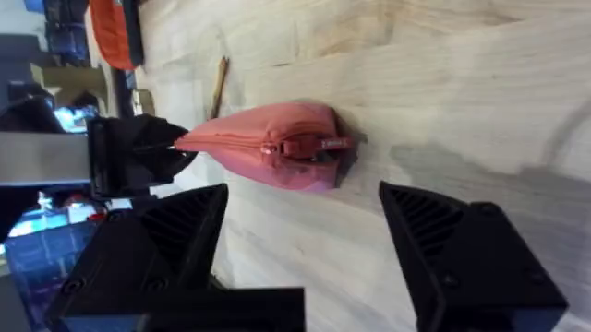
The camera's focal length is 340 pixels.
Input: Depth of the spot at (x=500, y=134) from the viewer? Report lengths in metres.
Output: 0.197m
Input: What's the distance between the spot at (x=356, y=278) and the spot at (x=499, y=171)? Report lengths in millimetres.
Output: 172mm
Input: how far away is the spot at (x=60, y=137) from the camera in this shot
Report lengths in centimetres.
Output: 38.5cm
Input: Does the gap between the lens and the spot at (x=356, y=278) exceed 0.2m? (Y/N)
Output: Y
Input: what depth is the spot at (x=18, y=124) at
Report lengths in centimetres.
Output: 38.7cm
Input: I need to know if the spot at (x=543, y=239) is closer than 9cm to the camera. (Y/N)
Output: N
